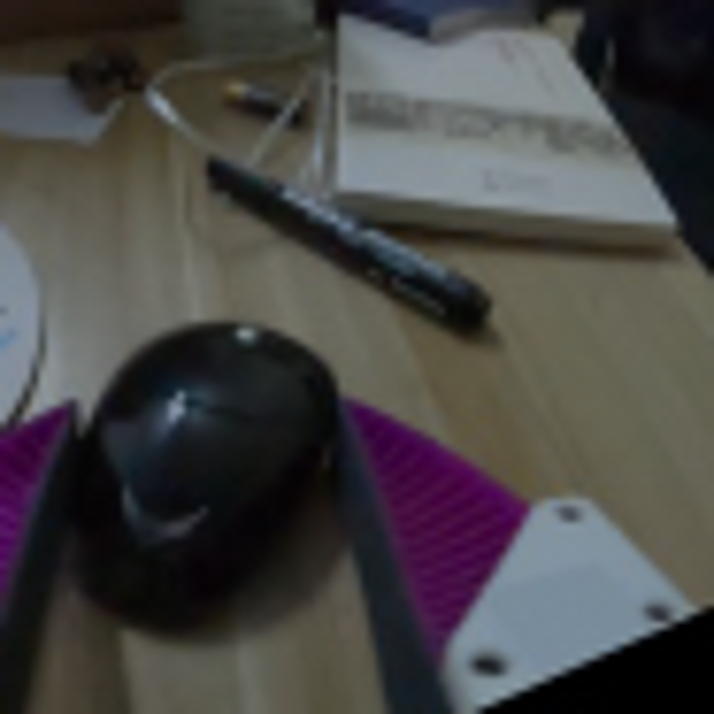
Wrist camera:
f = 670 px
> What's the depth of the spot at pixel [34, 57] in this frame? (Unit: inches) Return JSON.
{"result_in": 15.4}
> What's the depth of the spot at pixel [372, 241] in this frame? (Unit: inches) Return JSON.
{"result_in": 10.7}
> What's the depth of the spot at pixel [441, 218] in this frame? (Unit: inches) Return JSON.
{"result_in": 11.8}
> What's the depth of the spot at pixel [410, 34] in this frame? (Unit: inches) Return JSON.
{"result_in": 17.0}
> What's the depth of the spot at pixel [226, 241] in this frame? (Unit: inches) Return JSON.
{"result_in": 11.2}
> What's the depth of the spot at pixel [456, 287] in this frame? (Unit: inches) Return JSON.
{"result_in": 10.1}
